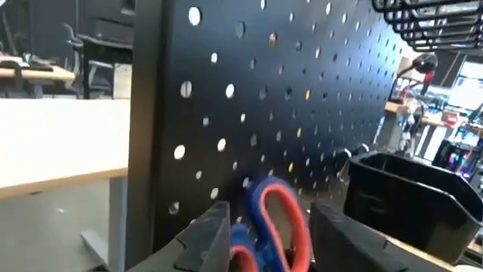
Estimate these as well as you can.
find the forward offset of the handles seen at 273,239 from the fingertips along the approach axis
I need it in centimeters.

Still 4.4 cm.

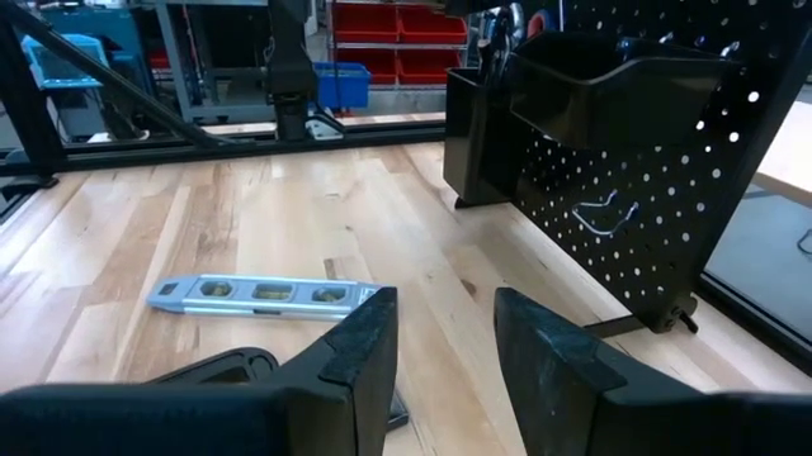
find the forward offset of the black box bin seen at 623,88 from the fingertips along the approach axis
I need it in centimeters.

Still 14.8 cm.

